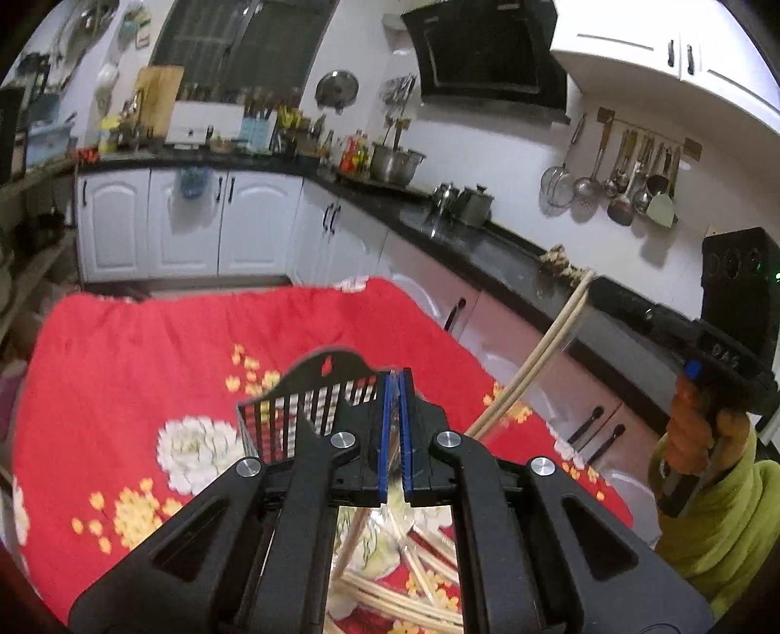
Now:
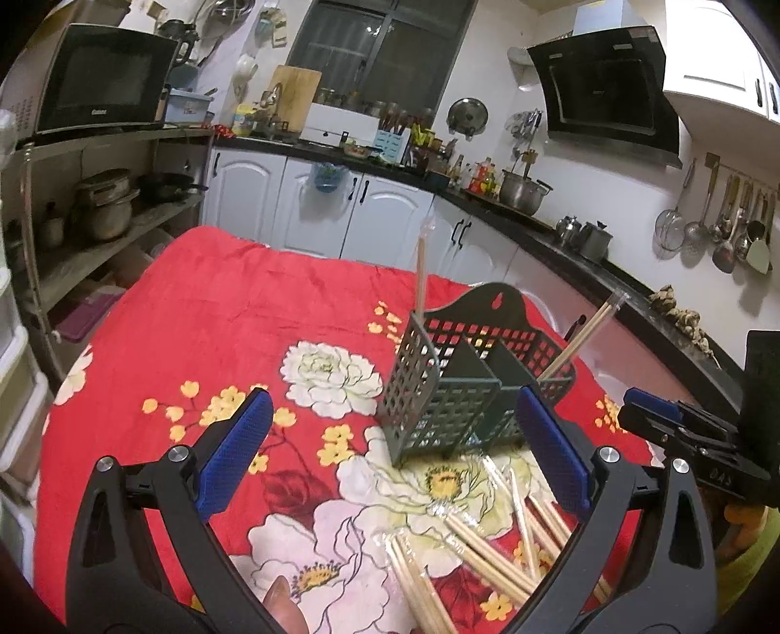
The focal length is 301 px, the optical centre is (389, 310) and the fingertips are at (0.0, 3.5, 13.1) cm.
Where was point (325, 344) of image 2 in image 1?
[190, 417]
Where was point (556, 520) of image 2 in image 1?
[445, 544]
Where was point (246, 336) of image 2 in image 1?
[123, 427]
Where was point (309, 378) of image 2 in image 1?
[182, 461]
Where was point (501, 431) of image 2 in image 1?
[364, 477]
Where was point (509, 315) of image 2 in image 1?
[343, 372]
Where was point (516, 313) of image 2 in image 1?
[349, 368]
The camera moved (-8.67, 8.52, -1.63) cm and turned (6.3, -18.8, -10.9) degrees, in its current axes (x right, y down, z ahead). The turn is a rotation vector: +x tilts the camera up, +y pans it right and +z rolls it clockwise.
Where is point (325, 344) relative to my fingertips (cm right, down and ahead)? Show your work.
Match in image 1: (190, 417)
Lens distortion: too large to triangulate
Depth ≈ 36.1 cm
Right of the camera ≈ -7.8 cm
Down from the camera ≈ 4.2 cm
Offset = (right, down, depth) - fingertips = (-7.8, 4.2, 36.1) - (0.0, 3.5, 13.1) = (-7.8, 0.7, 23.0) cm
Between the fingers? no
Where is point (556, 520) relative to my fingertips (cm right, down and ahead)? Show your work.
Match in image 1: (445, 544)
Lens distortion: too large to triangulate
Depth ≈ 21.7 cm
Right of the camera ≈ 17.2 cm
Down from the camera ≈ 21.6 cm
Offset = (right, down, depth) - fingertips = (17.2, 21.6, 21.7) - (0.0, 3.5, 13.1) = (17.2, 18.1, 8.6) cm
Between the fingers? no
